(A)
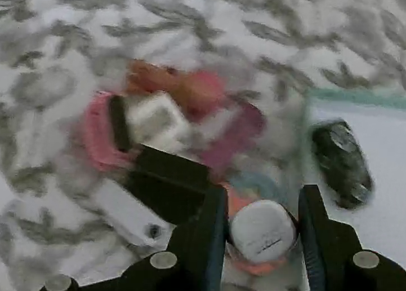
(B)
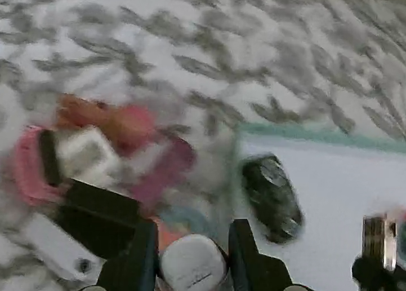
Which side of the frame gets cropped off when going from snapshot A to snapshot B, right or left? left
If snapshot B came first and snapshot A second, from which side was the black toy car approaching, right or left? left
